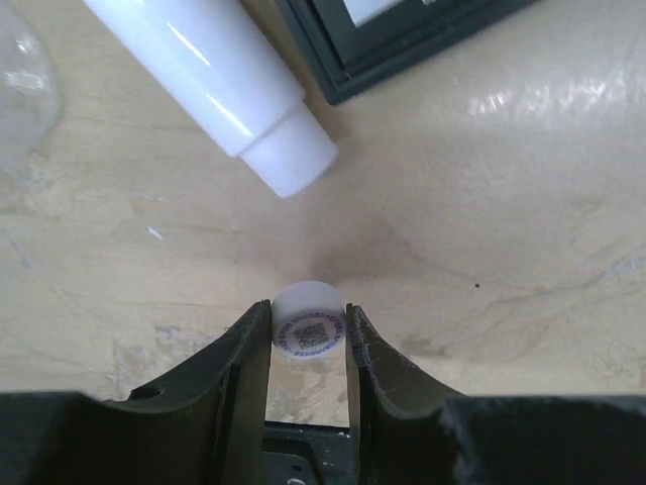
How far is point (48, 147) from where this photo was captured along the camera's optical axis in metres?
0.165

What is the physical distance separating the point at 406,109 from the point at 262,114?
0.157ft

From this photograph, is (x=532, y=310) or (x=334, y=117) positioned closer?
(x=334, y=117)

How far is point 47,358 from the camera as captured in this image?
10.32 inches

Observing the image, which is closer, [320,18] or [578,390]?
[320,18]

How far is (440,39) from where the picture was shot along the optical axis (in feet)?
0.318

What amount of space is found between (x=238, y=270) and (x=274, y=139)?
3.34 inches

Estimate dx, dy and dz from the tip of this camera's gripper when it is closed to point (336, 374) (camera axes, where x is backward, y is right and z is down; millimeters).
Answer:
(-62, 12, 44)

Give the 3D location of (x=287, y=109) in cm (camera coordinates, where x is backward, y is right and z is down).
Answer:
(-11.1, -1.2, -3.8)

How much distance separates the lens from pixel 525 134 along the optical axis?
0.408 feet

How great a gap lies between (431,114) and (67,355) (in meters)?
0.267

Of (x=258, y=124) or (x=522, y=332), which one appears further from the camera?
(x=522, y=332)

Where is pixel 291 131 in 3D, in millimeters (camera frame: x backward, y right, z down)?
(-113, -11, -33)

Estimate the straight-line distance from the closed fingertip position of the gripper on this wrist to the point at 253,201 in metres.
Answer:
0.049

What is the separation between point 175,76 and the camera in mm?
107

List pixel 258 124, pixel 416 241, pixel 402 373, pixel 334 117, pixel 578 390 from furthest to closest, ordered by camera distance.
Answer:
pixel 578 390, pixel 416 241, pixel 334 117, pixel 258 124, pixel 402 373

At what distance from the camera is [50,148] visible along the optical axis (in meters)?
0.165

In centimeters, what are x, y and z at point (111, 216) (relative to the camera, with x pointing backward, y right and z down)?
(-18.0, -10.0, -1.3)

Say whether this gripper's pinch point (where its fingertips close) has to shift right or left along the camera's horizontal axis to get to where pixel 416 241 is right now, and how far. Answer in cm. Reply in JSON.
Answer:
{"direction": "right", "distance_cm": 4.2}

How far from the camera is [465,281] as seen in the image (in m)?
0.160

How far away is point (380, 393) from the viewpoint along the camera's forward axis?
0.069 m

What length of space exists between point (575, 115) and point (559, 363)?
0.111 m

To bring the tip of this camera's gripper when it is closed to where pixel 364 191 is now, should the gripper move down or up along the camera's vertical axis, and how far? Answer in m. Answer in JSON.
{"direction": "up", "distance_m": 0.045}

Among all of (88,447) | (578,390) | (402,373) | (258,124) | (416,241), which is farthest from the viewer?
(578,390)

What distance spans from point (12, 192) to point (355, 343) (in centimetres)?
18.4

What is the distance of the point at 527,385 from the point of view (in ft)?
0.609

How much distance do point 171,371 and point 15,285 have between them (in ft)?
0.661
